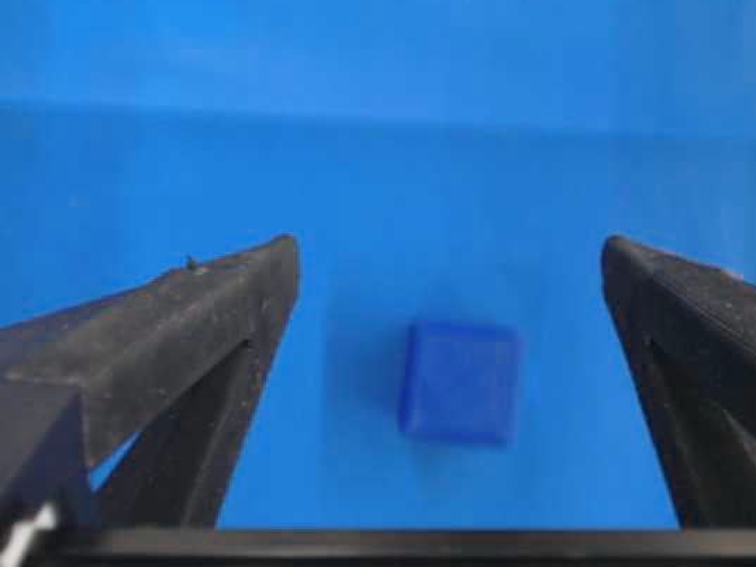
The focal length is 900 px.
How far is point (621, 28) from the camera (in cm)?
35.5
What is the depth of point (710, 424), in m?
0.13
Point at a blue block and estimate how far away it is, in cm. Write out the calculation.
Pixel: (459, 380)
Opposite edges: (449, 444), (461, 320)
Apparent span = √((461 − 449)² + (444 − 320)²) = 125 px
True span ≈ 4.3 cm
Depth = focal length × true span / apparent span = 900 × 4.3 / 125 = 31.0 cm
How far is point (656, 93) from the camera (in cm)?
35.4
